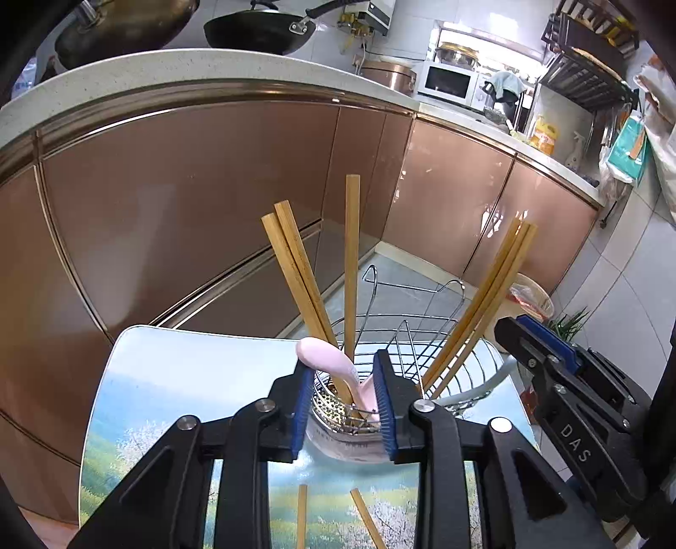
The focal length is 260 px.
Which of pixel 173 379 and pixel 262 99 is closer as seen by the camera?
pixel 173 379

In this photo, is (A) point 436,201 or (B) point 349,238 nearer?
(B) point 349,238

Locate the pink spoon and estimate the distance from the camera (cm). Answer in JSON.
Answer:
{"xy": [334, 363], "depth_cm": 12.3}

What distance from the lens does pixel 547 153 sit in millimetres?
929

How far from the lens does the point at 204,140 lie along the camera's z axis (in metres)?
0.272

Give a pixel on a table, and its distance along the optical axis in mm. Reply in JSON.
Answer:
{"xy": [169, 380], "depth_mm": 245}

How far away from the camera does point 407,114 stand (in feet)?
2.691

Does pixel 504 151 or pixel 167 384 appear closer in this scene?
pixel 167 384

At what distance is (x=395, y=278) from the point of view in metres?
1.212

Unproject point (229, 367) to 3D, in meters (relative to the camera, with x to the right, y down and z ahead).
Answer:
(-0.135, 0.095, 0.280)

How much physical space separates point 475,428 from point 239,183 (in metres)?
0.428

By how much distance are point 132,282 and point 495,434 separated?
40.2 cm

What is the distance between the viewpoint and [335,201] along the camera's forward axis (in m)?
0.691

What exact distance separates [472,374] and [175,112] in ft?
1.739

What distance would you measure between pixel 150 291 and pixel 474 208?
43.57 inches

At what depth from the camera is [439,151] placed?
0.911 m

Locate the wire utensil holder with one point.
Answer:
[423,342]

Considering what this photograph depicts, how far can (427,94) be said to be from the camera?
1166mm

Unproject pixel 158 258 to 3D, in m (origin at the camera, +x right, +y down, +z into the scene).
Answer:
(-0.262, -0.041, 0.301)

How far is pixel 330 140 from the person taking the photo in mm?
521
